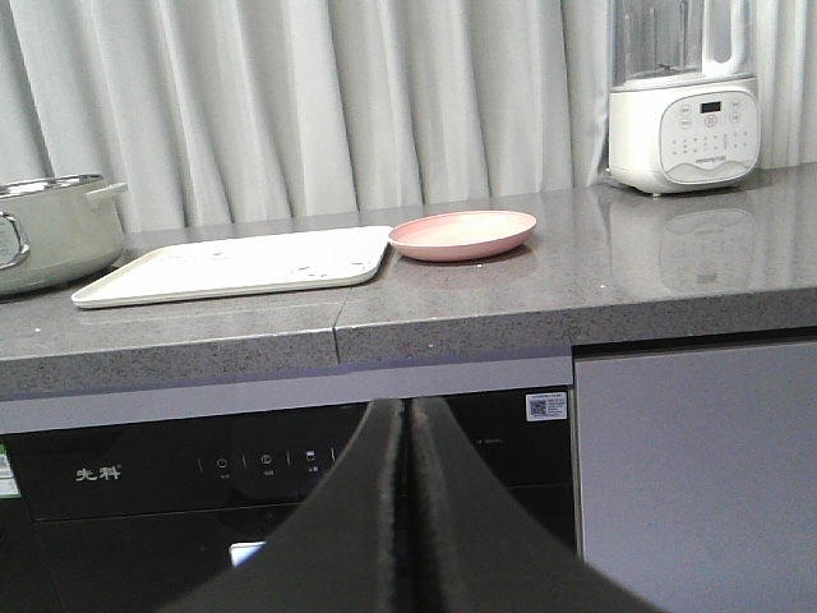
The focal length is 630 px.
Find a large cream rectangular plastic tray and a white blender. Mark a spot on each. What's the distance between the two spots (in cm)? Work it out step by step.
Large cream rectangular plastic tray: pixel (166, 275), depth ≈ 86.9 cm
White blender: pixel (684, 114), depth ≈ 94.3 cm
Offset across the image ≈ 77.8 cm
Depth offset = 94.3 - 86.9 = 7.4 cm
Straight-line distance = √(offset across the image² + depth offset²) = √(77.8² + 7.4²) = 78.2 cm
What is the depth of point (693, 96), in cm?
93.5
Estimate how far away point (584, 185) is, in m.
1.198
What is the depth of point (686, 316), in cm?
58.8
